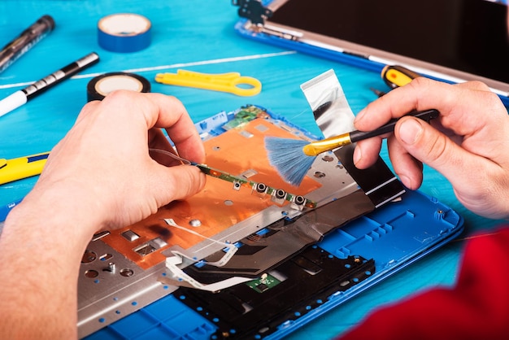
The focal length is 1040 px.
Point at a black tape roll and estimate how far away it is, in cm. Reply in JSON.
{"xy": [115, 84], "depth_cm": 108.8}
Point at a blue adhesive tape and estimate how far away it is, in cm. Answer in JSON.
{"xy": [123, 32], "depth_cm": 120.9}
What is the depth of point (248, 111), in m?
1.07
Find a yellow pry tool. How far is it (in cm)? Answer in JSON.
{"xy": [213, 81], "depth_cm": 114.3}
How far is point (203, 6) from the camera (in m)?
1.31
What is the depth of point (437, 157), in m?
0.90
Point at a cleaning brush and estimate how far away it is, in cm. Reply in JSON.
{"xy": [307, 151], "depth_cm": 93.0}
